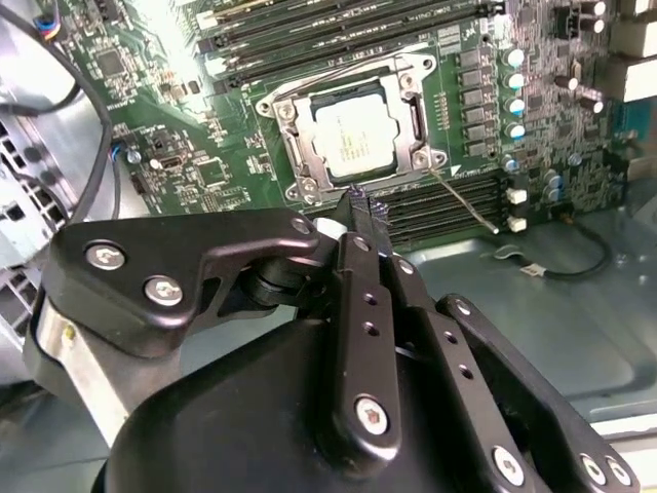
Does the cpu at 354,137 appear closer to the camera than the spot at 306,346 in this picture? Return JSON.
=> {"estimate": false}
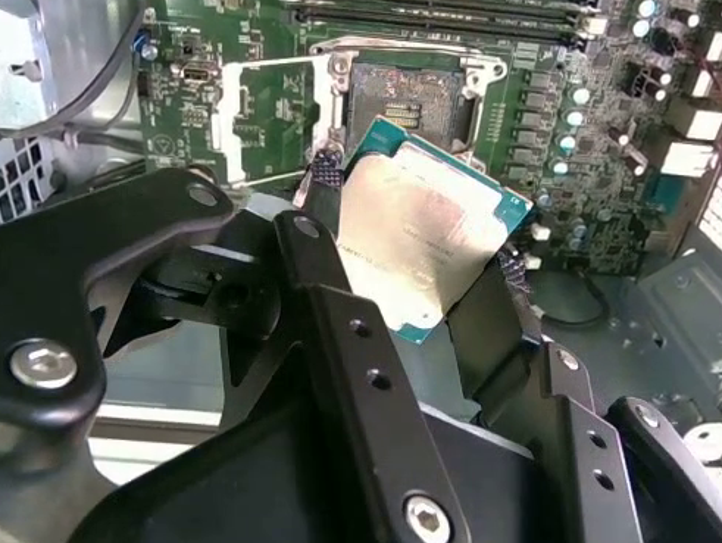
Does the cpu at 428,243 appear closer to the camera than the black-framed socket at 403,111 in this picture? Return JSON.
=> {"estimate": true}
